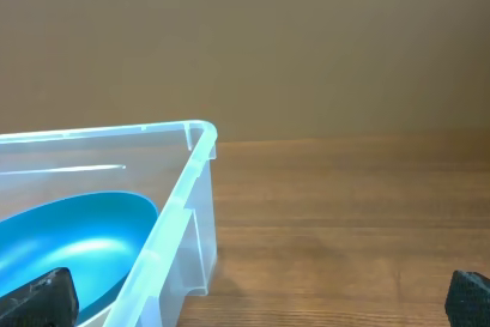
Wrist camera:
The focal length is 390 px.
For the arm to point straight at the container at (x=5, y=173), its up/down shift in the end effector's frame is 0.119 metres down.
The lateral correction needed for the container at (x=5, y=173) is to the left.
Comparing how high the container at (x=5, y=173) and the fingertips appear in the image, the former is higher.
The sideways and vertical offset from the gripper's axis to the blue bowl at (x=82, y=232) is 0.186 metres to the left and 0.161 metres down.
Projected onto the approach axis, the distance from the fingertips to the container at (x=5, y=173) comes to 0.275 metres.
